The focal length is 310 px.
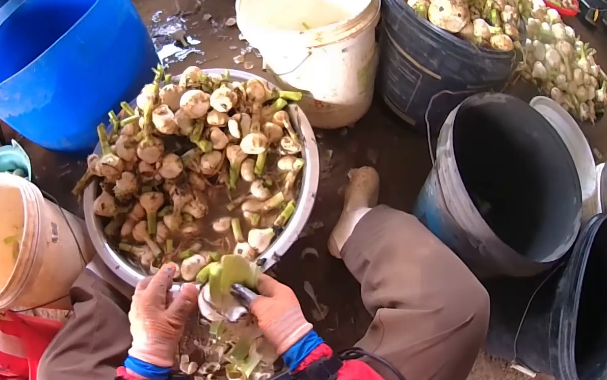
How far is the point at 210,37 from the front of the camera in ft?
3.471

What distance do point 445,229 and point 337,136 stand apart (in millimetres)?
461

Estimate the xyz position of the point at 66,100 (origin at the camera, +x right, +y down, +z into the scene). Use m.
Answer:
(-0.586, -0.235, 0.600)

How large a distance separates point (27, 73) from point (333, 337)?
0.930 meters

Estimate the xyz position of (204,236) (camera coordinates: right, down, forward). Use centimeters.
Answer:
(-20.5, 9.8, 62.7)

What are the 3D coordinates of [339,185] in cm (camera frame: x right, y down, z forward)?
(9.6, -1.3, 82.0)

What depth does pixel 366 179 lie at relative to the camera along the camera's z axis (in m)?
0.758

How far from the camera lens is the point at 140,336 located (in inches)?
12.90

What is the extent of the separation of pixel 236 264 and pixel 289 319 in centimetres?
10.6

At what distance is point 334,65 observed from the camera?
2.033 ft

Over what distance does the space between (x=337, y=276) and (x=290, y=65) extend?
1.628 ft

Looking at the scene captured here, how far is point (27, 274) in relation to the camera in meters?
0.390

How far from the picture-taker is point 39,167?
0.890m

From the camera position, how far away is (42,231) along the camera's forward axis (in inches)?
17.31

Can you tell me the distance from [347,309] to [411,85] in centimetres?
54.9

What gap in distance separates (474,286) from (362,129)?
606mm

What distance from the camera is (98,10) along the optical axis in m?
0.544

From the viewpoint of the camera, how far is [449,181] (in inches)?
18.05
